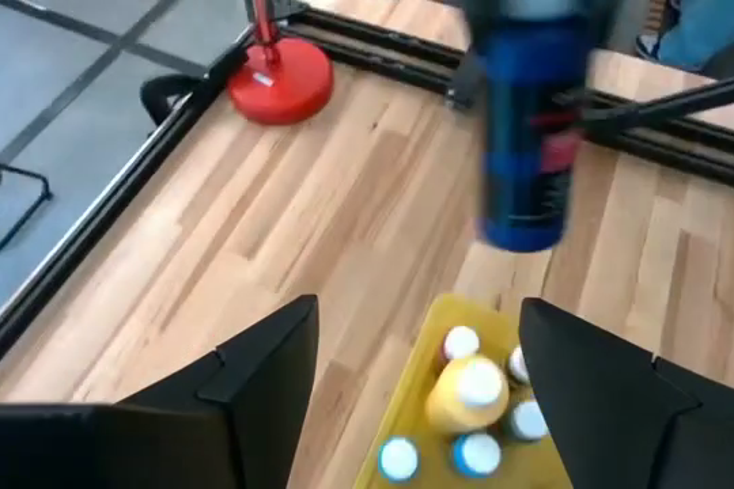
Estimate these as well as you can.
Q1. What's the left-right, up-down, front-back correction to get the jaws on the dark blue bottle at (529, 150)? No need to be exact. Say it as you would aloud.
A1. three centimetres right, four centimetres up, three centimetres forward

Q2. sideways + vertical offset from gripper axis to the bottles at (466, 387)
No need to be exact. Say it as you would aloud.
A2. five centimetres right, thirteen centimetres down

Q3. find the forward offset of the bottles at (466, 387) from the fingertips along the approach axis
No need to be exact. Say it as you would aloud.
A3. fourteen centimetres

